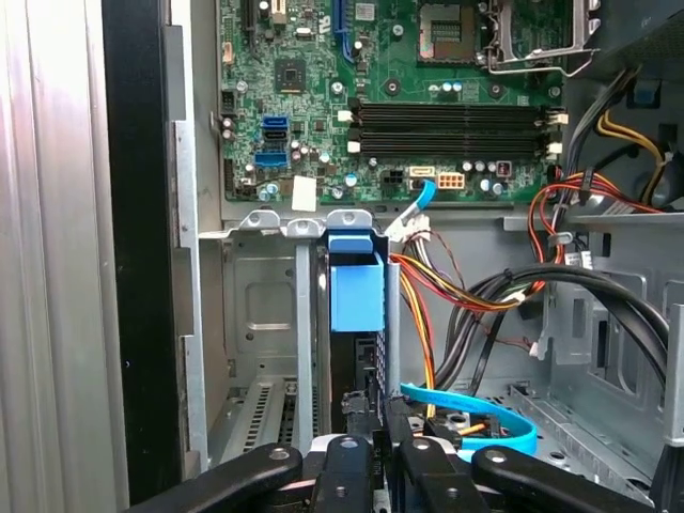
Please tell me the depth of the spot seen at (367, 352) as seen from the camera. Measure in mm. No need to be exact. Digits only. Answer: 175
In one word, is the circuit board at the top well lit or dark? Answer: Lit
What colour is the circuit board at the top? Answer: Green
Estimate depth: the surface at (382, 129). Measure in mm. No need to be exact. Digits only. Answer: 301
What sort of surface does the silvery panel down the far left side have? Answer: It has a shiny, metallic surface with vertical ridges or streaks.
